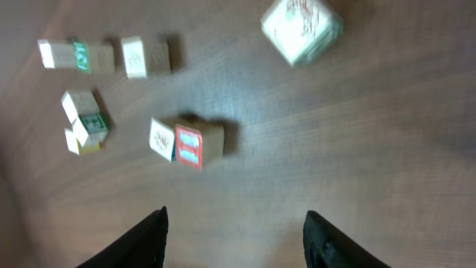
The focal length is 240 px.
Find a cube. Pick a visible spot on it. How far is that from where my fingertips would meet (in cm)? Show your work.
Where the fingertips would meet: pixel (235, 222), depth ≈ 9.5 cm
Cube: pixel (144, 50), depth ≈ 20.8 cm
Ahead = object depth - fingertip depth = 20.8 - 9.5 = 11.3 cm
Right of the fingertips ≈ -7.9 cm
Down from the fingertips ≈ -10.6 cm
Distance = sqrt(ahead^2 + right^2 + down^2) = sqrt(11.3^2 + (-7.9)^2 + (-10.6)^2) = 17.4 cm
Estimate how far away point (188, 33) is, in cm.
20.9
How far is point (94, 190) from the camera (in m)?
0.389
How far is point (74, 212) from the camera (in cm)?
46.4
